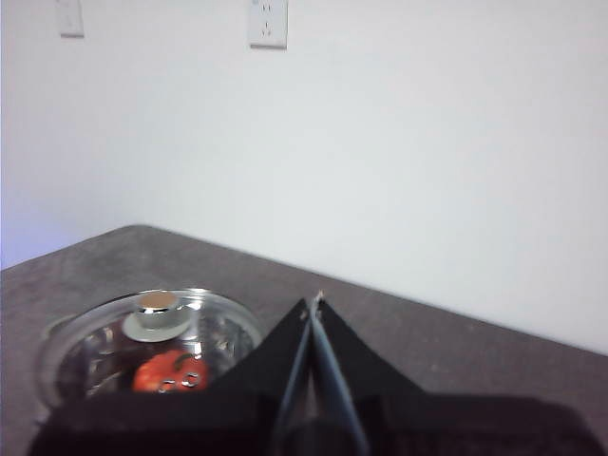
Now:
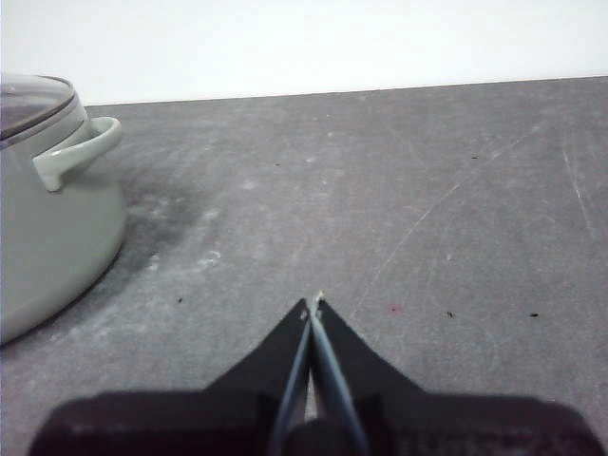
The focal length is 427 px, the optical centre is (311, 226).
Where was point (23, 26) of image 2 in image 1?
[224, 188]
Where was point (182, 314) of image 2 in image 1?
out of view
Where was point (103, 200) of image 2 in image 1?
hidden
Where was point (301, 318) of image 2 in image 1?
on the gripper
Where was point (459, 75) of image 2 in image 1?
[567, 333]
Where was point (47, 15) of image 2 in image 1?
[243, 187]
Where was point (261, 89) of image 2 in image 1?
[385, 284]
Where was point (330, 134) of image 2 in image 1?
[434, 366]
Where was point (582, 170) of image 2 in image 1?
out of view
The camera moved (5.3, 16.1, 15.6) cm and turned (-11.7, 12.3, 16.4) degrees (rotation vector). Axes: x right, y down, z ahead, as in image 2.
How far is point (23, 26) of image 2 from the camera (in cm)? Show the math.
Same point in image 1: (224, 188)
Lens distortion: small
With the camera's turn undone = (224, 188) rotated by (11.7, -12.3, -16.4) degrees = (97, 136)
Disparity in y = 136 - 26 = 110 px
Pixels from centre = 136 - 226 = -90 px
Depth = (focal length × move down - pixels from centre × move ahead) / disparity = (427 × 16.1 - (-90) × 15.6) / 110 = (6874.7 - (-1404)) / 110 = 8278.7 / 110 = 75.3 cm
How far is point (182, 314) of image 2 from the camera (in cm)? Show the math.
Same point in image 1: out of view, so can't triangulate
Estimated depth ≈ 31.0 cm
